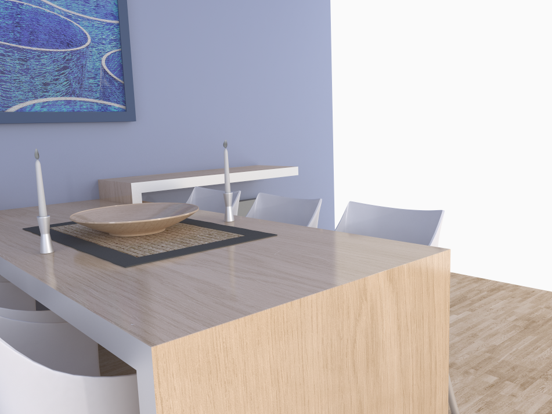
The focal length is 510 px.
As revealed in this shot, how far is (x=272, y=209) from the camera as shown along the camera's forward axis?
256cm

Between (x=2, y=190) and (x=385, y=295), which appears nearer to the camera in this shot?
(x=385, y=295)

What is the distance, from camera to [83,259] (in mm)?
1595

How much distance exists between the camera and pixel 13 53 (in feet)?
9.10

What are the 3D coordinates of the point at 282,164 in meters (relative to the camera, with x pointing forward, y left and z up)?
(4.23, -0.06, 0.35)

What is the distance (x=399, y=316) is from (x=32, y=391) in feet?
3.02

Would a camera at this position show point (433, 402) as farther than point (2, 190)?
No

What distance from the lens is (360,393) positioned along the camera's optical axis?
1.33 meters

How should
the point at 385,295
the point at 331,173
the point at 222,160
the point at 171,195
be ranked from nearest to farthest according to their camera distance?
the point at 385,295 < the point at 171,195 < the point at 222,160 < the point at 331,173

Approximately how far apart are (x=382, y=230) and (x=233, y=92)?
7.02 feet

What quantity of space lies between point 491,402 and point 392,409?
837 mm

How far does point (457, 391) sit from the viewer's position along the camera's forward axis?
7.01ft

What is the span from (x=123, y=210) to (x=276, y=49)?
2357 millimetres

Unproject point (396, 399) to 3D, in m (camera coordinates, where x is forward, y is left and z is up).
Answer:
(1.44, -0.34, -0.54)

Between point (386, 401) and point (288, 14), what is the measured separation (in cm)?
344

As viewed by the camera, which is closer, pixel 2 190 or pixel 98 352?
pixel 98 352

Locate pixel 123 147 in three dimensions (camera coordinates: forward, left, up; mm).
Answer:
(3308, 980, 382)

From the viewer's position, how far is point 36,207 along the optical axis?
2912 mm

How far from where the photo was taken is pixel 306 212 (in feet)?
7.88

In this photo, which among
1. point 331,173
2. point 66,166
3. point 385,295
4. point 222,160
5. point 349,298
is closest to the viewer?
point 349,298

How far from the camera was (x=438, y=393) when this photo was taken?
5.22 feet

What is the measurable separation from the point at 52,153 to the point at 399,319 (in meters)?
2.39

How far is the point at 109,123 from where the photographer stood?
3232mm
